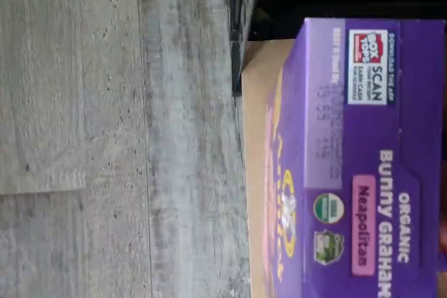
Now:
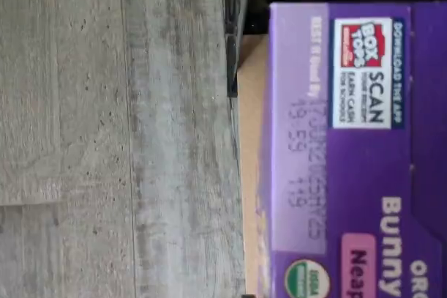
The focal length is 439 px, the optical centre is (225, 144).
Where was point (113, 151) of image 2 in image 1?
[131, 144]
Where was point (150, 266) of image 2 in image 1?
[164, 246]
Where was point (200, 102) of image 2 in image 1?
[208, 100]
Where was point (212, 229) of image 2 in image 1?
[219, 213]
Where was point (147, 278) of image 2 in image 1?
[161, 257]
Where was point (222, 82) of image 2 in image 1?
[227, 83]
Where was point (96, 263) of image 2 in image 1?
[116, 243]
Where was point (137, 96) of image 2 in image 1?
[152, 95]
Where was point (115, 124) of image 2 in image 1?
[133, 120]
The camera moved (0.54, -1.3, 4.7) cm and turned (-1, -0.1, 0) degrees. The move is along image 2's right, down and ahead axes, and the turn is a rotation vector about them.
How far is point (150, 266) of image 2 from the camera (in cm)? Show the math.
Same point in image 1: (164, 246)
Lens distortion: small
With the camera's turn undone = (164, 246) rotated by (1, 0.1, 0) degrees = (165, 238)
Shift in y = 238 - 266 = -28 px
Pixels from centre = 238 - 144 = 94 px
Depth = (focal length * move down - pixels from centre * move ahead) / shift = (439 * (-1.3) - 94 * 4.7) / (-28) = (-570.7 - 441.8) / (-28) = -1012.5 / (-28) = 36.2 cm
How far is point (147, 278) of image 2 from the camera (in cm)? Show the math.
Same point in image 1: (161, 257)
Lens distortion: small
With the camera's turn undone = (161, 257) rotated by (1, 0.1, 0) degrees = (162, 249)
Shift in y = 249 - 278 = -29 px
Pixels from centre = 249 - 144 = 105 px
Depth = (focal length * move down - pixels from centre * move ahead) / shift = (439 * (-1.3) - 105 * 4.7) / (-29) = (-570.7 - 493.5) / (-29) = -1064.2 / (-29) = 36.7 cm
